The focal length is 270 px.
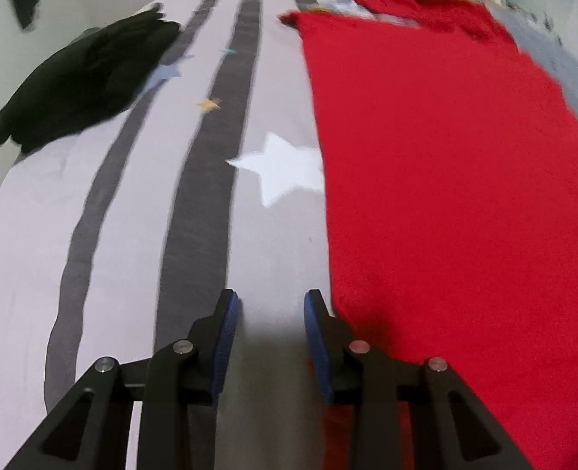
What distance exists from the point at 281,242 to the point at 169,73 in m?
0.226

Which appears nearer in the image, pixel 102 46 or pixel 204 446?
pixel 204 446

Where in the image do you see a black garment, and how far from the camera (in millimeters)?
(84,78), 159 millimeters

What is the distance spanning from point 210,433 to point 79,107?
301mm

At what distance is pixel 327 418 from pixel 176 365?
6.7 cm

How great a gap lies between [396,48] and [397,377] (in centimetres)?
29.1

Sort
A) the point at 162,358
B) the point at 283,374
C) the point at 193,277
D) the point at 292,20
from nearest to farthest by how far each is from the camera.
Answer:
the point at 162,358 < the point at 283,374 < the point at 193,277 < the point at 292,20

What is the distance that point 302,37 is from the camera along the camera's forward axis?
0.231 meters

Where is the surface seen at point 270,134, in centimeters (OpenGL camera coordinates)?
(-1.1, 6.4, -15.9)

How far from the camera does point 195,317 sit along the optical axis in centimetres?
11.2

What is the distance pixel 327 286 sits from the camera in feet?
0.380

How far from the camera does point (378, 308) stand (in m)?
0.108

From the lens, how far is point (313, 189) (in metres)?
0.139

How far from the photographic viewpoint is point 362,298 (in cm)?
11.1

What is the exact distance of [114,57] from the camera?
0.176 meters

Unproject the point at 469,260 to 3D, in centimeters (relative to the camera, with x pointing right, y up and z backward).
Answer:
(9.3, -1.4, -11.2)

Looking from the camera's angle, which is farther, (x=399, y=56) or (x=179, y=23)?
(x=179, y=23)

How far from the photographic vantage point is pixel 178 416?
4.8 centimetres
